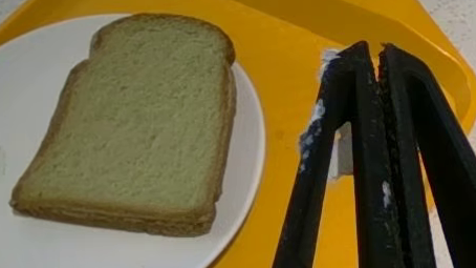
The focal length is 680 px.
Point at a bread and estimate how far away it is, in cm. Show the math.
Position in the image: (127, 166)
Opposite edges: (56, 107), (229, 138)
Span in the image = sqrt((229 - 56)^2 + (138 - 107)^2) = 176 px
True span ≈ 10.4 cm
Depth = focal length * true span / span in the image = 680 * 10.4 / 176 = 40.2 cm
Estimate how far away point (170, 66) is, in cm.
40.3
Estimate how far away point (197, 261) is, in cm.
35.0
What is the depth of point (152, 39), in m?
0.414
